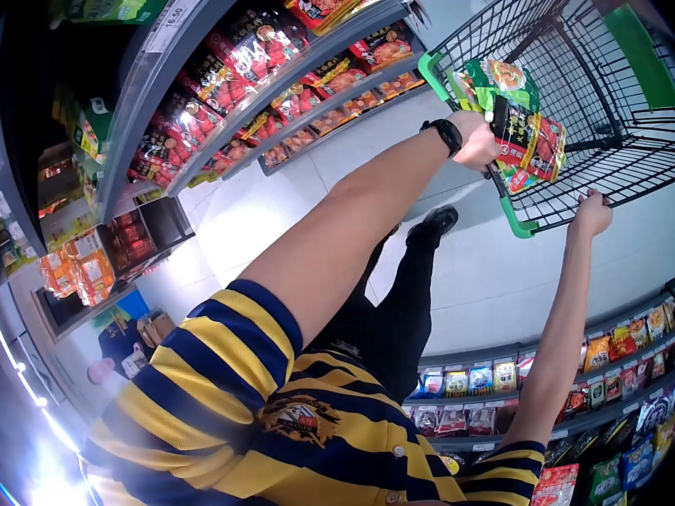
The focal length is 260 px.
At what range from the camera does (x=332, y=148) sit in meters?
1.17

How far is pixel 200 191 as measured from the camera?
165.8 centimetres

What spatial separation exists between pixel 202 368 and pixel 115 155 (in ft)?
1.73

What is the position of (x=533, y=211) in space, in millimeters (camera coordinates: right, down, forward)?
(388, -78, 399)

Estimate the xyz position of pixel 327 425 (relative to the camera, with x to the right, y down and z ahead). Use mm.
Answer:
(-6, 141, 179)

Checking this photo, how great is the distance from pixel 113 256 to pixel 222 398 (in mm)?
2050

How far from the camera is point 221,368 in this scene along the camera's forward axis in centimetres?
12.6

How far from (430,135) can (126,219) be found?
6.786 ft

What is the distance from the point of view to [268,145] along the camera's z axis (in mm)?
900

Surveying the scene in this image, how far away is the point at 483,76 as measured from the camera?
0.41 meters

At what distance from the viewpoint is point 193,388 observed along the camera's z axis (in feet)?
0.36

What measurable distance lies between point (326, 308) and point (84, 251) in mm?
2078

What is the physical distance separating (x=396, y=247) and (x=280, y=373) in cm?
105.7

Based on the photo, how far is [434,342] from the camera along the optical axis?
50.60 inches

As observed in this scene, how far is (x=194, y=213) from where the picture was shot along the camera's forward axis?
1.82 meters

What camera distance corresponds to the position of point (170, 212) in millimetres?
1883

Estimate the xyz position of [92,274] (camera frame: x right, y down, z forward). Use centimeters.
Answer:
(-169.3, 16.2, 120.1)

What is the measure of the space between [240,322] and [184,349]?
0.04m
